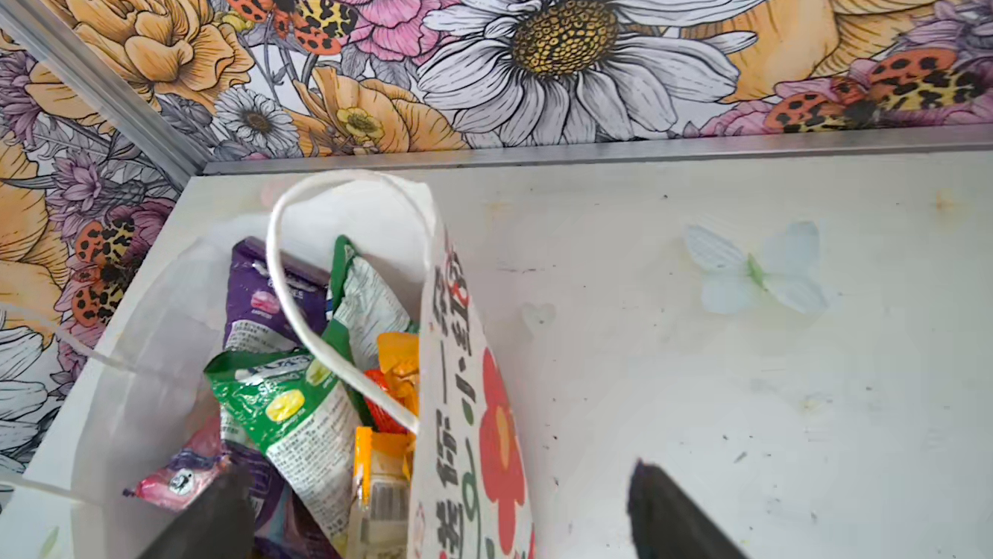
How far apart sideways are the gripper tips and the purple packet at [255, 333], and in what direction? left 10.0cm
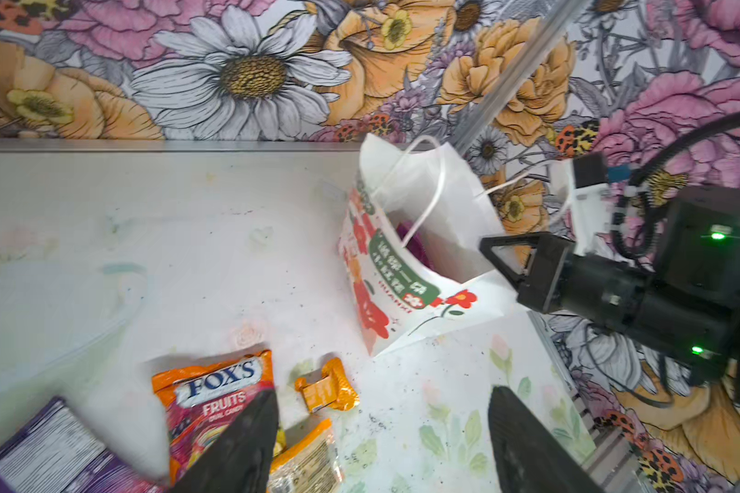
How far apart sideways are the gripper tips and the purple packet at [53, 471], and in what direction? left 31.5cm
